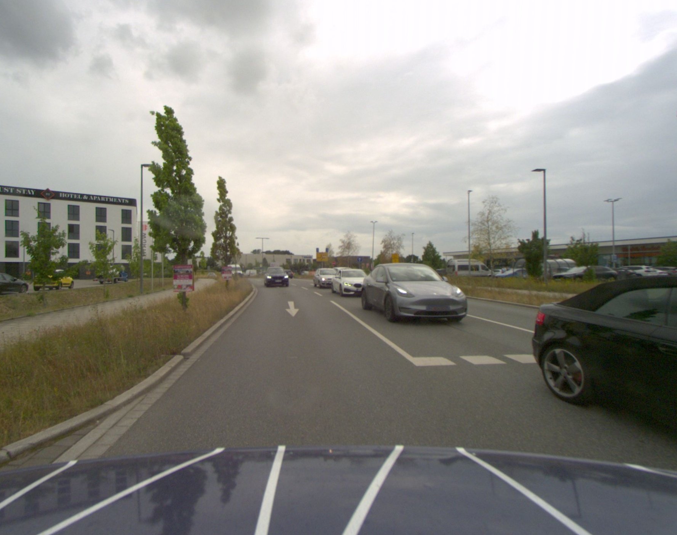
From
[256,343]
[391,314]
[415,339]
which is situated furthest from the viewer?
[391,314]

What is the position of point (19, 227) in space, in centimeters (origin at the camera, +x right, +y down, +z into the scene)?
(-4939, -631, 4639)

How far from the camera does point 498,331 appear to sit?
9261 millimetres

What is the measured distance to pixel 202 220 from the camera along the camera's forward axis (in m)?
10.7

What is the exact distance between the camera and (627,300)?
3.74 metres

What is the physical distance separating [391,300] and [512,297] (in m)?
10.1

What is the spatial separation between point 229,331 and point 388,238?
40.3 metres

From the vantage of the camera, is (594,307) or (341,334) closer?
(594,307)

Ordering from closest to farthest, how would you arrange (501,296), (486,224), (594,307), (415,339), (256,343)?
(594,307), (256,343), (415,339), (501,296), (486,224)

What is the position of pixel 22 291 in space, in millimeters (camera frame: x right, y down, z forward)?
(-20924, 1559, 19836)

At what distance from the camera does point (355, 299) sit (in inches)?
688

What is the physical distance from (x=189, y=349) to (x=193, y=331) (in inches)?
50.4

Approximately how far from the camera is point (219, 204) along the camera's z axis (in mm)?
21068

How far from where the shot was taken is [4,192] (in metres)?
45.1

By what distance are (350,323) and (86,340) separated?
674cm

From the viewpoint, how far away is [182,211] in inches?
412

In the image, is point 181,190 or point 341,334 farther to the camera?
point 181,190

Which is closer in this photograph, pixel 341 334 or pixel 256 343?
pixel 256 343

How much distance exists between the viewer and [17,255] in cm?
4634

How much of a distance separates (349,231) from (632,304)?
59066 mm

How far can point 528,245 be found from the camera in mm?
33721

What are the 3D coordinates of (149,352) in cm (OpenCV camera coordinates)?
(-332, 149, 558)

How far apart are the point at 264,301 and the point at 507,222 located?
70.7ft
